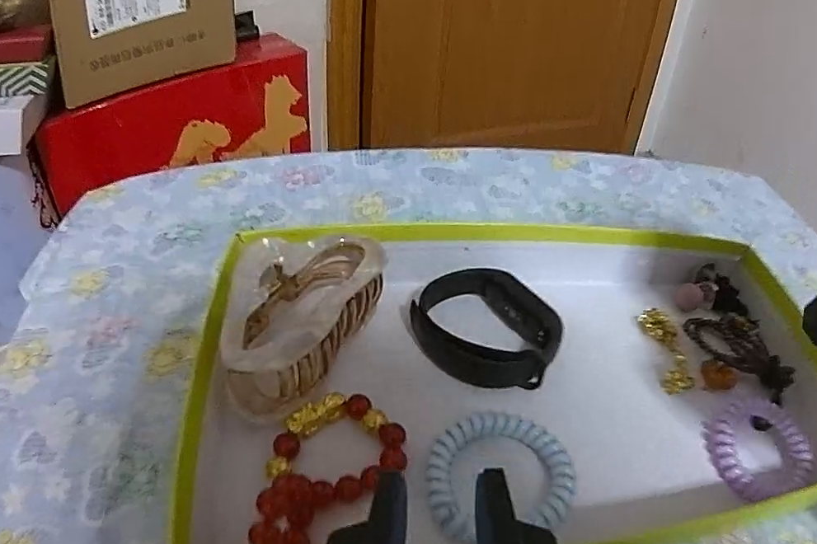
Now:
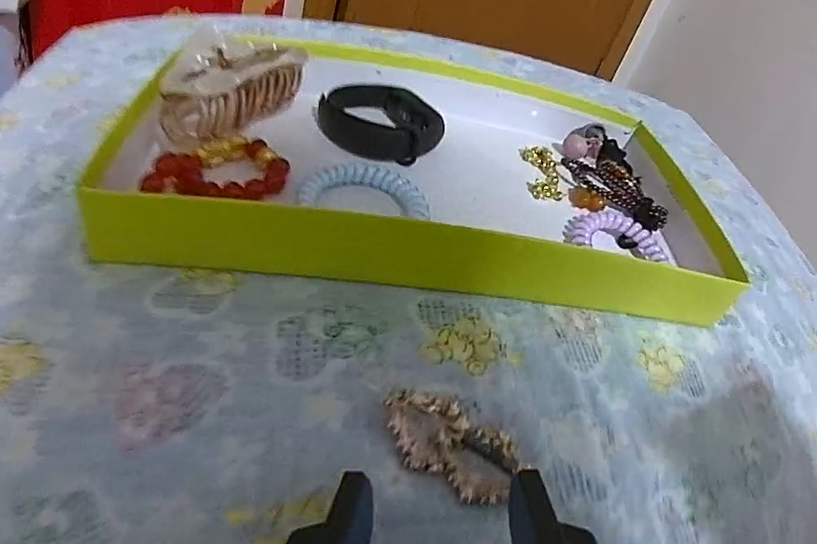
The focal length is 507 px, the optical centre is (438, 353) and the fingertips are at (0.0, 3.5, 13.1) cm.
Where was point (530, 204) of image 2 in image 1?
[666, 406]
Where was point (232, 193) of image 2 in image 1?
[347, 489]
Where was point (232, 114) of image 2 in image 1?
[319, 369]
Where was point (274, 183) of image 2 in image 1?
[393, 464]
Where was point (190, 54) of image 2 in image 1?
[243, 277]
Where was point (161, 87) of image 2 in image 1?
[222, 350]
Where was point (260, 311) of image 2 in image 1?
out of view
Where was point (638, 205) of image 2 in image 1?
[765, 368]
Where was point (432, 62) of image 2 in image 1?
[525, 226]
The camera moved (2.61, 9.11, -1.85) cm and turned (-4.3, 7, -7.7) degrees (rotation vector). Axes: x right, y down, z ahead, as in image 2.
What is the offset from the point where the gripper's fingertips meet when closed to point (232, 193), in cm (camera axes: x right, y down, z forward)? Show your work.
In image 1: (347, 489)
Lens distortion: too large to triangulate
Depth by eye ~ 18.0 cm
Right of the camera ~ -8.1 cm
Down from the camera ~ -6.3 cm
From the fingertips = (right, down, depth) - fingertips = (-8.1, -6.3, 18.0) - (0.0, 3.5, 13.1) = (-8.1, -9.8, 4.9) cm
Would closing now pinch that exact spot? no
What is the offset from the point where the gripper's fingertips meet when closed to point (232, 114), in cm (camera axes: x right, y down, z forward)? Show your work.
In image 1: (319, 369)
Lens distortion: too large to triangulate
Depth by eye ~ 19.5 cm
Right of the camera ~ -9.2 cm
Down from the camera ~ -10.7 cm
From the fingertips = (right, down, depth) - fingertips = (-9.2, -10.7, 19.5) - (0.0, 3.5, 13.1) = (-9.2, -14.2, 6.4) cm
Would closing now pinch that exact spot? no
